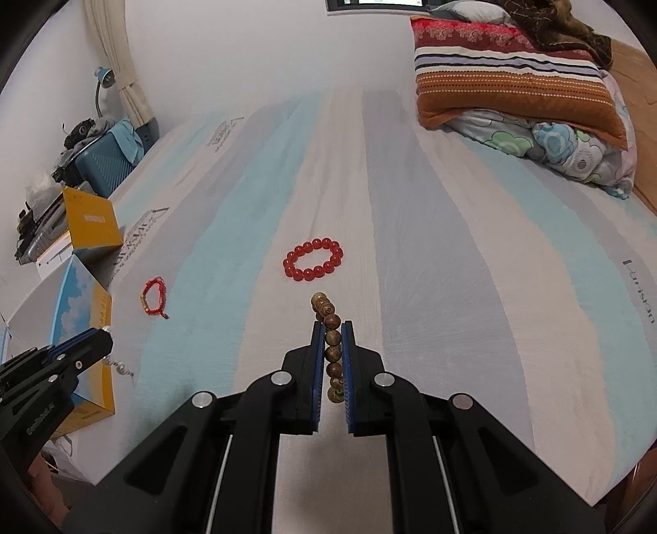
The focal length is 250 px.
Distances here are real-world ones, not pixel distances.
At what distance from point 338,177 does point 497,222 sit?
31.2 centimetres

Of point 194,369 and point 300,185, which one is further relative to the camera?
point 300,185

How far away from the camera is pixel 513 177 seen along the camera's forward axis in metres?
0.453

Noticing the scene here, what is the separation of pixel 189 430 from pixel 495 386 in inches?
10.08

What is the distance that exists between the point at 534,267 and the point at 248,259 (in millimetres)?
413

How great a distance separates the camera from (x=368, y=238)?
13.89 inches

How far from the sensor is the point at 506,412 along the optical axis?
174 millimetres

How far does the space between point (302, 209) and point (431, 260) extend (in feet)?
0.757

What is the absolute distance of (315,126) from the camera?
707mm

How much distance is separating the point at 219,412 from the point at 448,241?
34.3cm

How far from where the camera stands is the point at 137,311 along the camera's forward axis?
0.300 metres

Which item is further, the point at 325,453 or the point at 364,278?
the point at 364,278

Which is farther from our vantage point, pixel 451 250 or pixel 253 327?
pixel 451 250

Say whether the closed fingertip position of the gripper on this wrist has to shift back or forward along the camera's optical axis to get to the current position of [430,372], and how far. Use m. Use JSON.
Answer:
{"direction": "forward", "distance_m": 0.088}

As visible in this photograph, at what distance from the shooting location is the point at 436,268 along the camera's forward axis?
302mm

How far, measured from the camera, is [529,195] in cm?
39.9

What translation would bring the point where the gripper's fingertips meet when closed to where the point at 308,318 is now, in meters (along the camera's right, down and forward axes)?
(-0.030, 0.018, 0.145)

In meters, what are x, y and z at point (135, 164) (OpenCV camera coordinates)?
(-0.966, -0.503, 0.860)

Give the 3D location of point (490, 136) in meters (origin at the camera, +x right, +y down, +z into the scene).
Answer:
(0.449, -0.381, 0.557)

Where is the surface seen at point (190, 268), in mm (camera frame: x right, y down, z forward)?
(-227, 1, 350)

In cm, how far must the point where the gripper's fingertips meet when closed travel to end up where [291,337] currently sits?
14.3

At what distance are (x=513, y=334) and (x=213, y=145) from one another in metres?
0.972

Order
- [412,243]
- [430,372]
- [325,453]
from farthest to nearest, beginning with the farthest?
1. [412,243]
2. [430,372]
3. [325,453]

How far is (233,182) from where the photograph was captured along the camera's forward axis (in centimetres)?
53.5

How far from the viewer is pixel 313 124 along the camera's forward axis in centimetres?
72.1

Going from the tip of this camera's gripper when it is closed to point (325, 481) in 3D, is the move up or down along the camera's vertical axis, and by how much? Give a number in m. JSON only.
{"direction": "down", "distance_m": 0.147}

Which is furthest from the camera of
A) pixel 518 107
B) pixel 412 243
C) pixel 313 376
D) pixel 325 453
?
pixel 518 107
